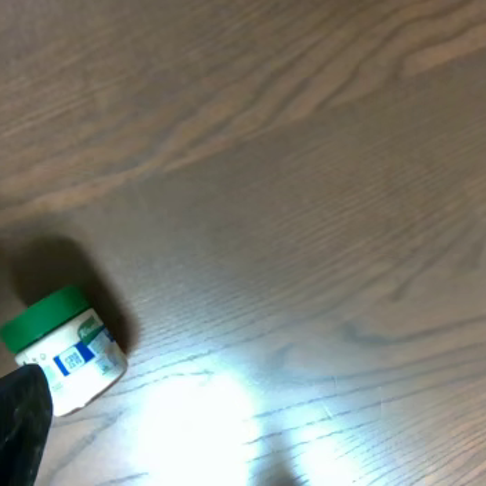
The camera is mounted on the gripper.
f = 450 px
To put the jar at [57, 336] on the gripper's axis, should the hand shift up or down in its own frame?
Move the gripper down.
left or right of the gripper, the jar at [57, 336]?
Left for the jar at [57, 336].
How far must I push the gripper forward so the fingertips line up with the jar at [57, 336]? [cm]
Close to 19.1 centimetres.
